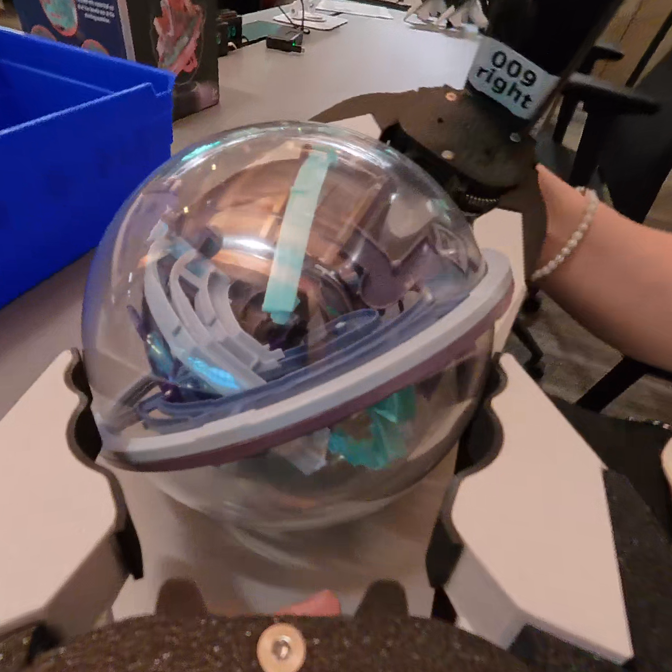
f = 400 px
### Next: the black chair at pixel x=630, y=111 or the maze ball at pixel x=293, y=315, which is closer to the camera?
maze ball

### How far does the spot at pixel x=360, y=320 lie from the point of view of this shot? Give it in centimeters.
10.3

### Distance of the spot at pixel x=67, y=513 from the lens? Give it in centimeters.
6.2

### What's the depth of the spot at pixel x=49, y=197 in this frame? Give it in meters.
0.257

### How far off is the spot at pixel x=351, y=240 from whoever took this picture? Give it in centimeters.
11.2

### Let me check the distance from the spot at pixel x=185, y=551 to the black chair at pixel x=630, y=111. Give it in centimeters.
108.2

